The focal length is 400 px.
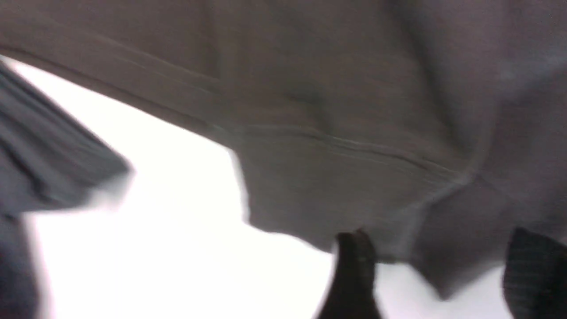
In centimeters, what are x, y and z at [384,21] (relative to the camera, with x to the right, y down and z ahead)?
(3.9, -5.6, 15.8)

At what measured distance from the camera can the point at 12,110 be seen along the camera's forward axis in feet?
0.69

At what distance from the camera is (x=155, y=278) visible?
0.807 feet

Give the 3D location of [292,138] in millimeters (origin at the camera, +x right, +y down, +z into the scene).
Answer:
(3, -12, 187)

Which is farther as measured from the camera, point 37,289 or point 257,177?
point 37,289

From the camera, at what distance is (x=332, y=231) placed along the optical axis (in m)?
0.20

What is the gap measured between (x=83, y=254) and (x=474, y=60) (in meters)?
0.25

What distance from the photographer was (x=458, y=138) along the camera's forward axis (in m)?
0.16

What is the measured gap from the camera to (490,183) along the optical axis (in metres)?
0.17

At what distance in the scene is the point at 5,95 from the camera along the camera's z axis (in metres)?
0.21

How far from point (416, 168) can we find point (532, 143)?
0.144ft

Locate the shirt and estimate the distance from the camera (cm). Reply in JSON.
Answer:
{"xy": [355, 110], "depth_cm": 17.6}

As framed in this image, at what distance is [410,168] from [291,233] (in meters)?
0.07

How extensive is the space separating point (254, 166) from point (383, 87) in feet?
0.23

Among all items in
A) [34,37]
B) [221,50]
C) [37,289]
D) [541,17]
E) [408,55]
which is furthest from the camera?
[37,289]

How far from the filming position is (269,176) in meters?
0.20

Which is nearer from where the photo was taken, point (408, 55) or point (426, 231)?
point (408, 55)

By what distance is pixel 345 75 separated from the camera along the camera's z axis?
0.565ft
